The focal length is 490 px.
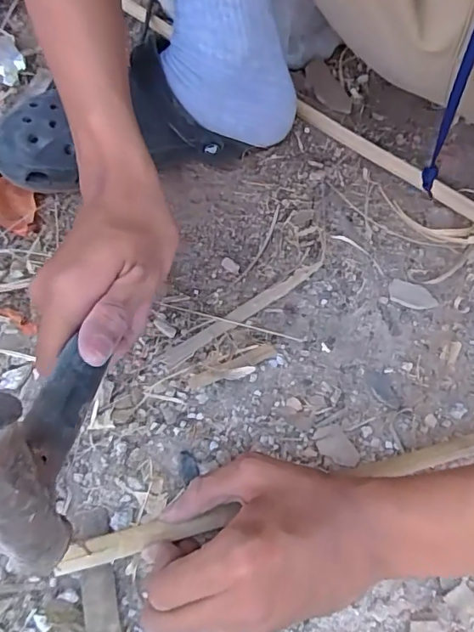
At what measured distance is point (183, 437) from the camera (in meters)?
0.353

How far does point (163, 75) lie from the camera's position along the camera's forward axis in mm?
418

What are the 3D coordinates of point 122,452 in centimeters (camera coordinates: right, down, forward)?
(-8.1, 9.6, 34.7)

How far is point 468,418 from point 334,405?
3.96 inches

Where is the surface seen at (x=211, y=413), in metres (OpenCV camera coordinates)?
(-0.019, 0.073, 0.370)

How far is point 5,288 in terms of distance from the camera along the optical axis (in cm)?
41.2

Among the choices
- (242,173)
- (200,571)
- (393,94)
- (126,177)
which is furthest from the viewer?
(393,94)

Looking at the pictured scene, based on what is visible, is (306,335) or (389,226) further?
(389,226)

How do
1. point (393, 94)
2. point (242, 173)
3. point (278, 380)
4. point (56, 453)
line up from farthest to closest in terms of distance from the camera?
point (393, 94) > point (242, 173) > point (278, 380) > point (56, 453)

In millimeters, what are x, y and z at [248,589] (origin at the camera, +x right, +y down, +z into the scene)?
(6, 141, 253)

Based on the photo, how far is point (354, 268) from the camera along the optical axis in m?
0.439

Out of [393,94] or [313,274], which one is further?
[393,94]

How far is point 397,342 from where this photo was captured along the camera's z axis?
40.7cm

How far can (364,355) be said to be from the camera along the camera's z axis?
0.400 m

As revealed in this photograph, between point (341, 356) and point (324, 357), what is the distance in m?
0.015

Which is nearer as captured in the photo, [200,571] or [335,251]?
[200,571]

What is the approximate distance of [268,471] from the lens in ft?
0.981

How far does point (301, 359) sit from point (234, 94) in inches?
9.24

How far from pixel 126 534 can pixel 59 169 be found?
1.007 feet

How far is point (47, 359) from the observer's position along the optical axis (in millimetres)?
279

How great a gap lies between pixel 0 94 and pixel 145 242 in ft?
1.207

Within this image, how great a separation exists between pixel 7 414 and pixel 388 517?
20.2cm

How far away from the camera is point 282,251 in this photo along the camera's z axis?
446 millimetres
